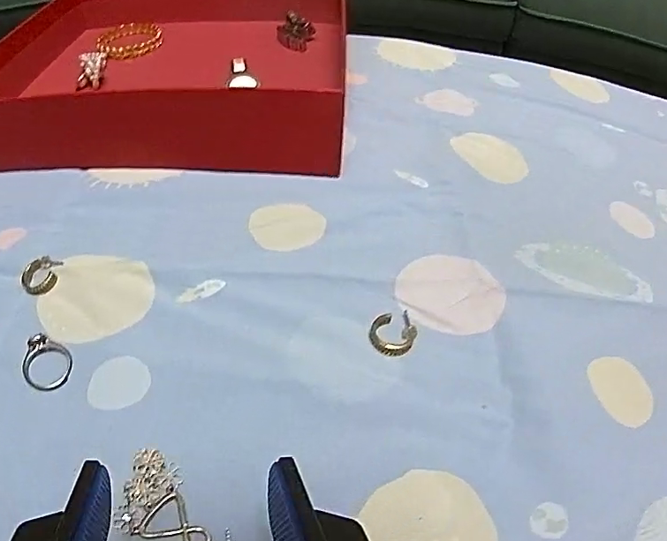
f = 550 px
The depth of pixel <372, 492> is 16 cm.
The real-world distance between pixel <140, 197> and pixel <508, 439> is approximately 20 cm.
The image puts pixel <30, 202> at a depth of 25 cm.
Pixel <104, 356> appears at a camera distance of 19 cm.
